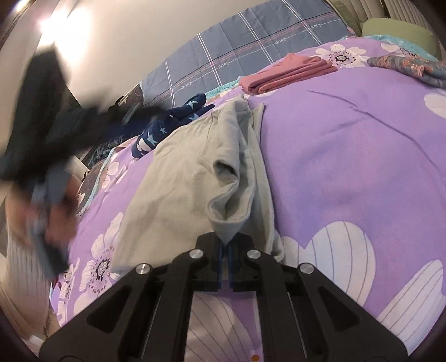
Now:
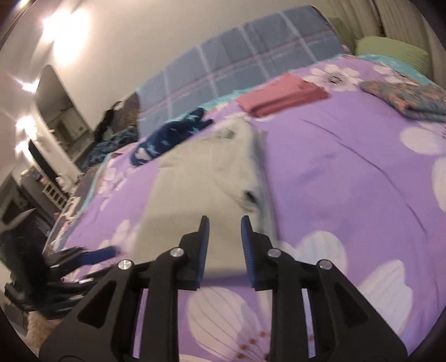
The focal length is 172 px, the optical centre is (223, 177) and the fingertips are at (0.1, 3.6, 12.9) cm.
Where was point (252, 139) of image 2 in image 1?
[247, 114]
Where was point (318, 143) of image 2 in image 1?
[327, 111]
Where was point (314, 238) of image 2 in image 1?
[328, 231]
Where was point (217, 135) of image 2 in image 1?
[212, 115]
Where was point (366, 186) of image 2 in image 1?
[394, 158]
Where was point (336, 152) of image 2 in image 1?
[350, 120]
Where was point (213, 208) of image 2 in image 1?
[198, 192]
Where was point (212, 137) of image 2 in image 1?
[207, 118]
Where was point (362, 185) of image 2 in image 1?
[388, 157]
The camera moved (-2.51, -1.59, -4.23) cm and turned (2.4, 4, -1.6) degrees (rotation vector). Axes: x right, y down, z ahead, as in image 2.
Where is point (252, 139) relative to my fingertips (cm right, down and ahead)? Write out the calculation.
Match in image 1: (247, 114)
Lens distortion: too large to triangulate
Depth by eye ~ 28.1 cm
Right of the camera ~ 4.9 cm
Down from the camera ~ -6.2 cm
Offset = (right, down, depth) - fingertips = (4.9, -6.2, 28.1) - (0.1, 3.6, 12.9) = (4.8, -9.8, 15.2) cm
Between the fingers? no
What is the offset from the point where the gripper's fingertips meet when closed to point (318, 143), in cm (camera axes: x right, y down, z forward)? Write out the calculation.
Match in image 1: (327, 111)
Lens distortion: too large to triangulate
Depth by eye ~ 20.3 cm
Right of the camera ~ 12.8 cm
Down from the camera ~ -4.5 cm
Offset = (right, down, depth) - fingertips = (12.8, -4.5, 20.3) - (0.1, 3.6, 12.9) = (12.7, -8.1, 7.4) cm
Between the fingers? no
